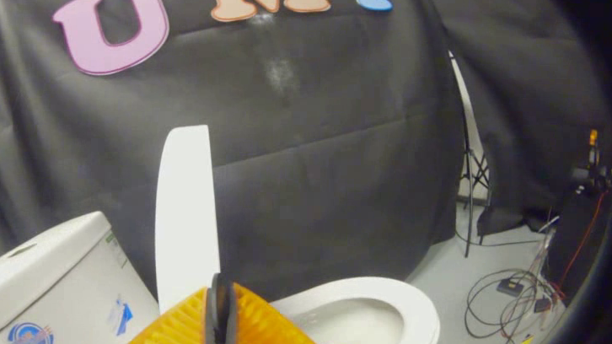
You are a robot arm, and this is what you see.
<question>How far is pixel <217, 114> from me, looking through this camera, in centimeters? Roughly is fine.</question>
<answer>60 centimeters</answer>
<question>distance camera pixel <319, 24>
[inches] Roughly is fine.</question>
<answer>26 inches</answer>
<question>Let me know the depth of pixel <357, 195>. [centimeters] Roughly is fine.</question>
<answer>74 centimeters</answer>
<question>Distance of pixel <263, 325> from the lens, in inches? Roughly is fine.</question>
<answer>4 inches</answer>
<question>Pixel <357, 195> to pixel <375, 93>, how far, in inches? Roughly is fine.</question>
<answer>13 inches</answer>
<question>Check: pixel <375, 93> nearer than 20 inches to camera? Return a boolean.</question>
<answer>False</answer>
